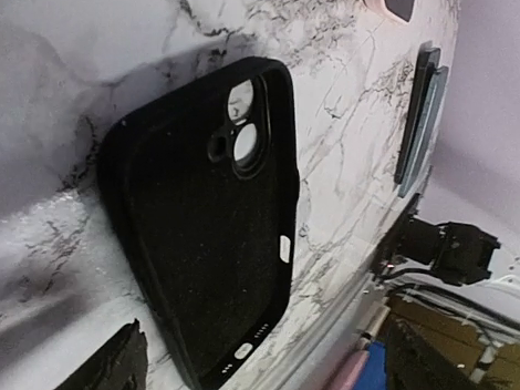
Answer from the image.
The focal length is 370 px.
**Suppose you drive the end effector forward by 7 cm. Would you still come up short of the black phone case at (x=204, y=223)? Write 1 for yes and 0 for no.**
0

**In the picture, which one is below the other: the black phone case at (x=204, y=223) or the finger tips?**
the finger tips

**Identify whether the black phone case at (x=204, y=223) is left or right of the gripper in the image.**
left

